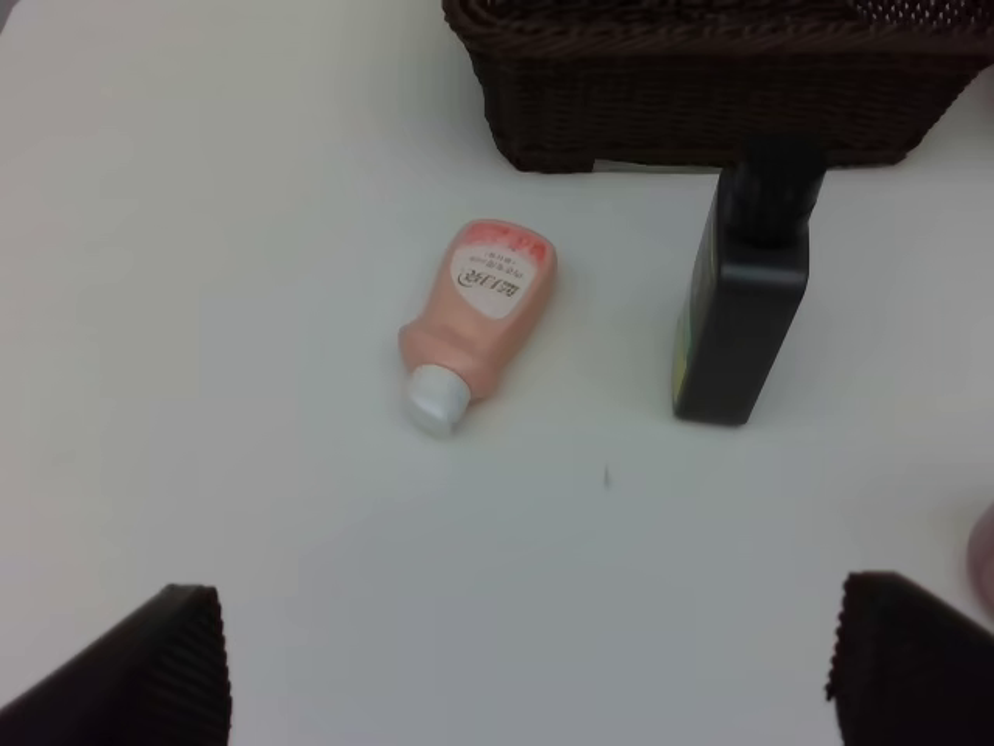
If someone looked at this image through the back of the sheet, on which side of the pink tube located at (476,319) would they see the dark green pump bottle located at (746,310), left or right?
left
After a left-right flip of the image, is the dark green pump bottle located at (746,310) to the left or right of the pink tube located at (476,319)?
left
